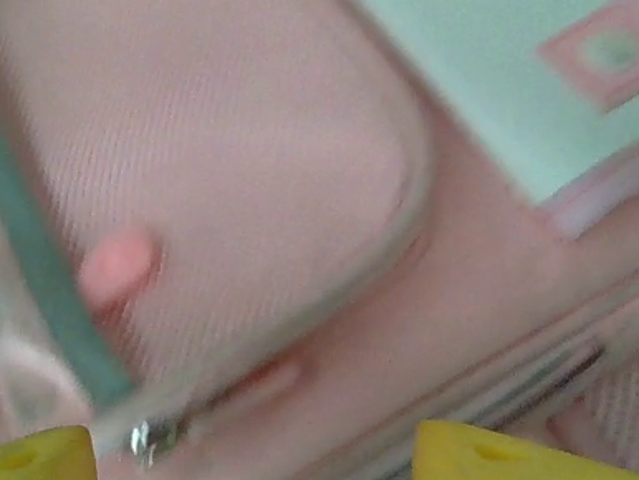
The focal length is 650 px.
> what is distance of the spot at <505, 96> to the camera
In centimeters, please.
16.3
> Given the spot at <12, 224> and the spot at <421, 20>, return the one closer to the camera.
spot at <12, 224>
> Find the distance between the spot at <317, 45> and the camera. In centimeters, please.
17.1
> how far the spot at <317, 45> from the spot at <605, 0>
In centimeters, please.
7.5
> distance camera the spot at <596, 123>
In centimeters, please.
15.9
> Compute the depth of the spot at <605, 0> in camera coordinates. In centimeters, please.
17.2
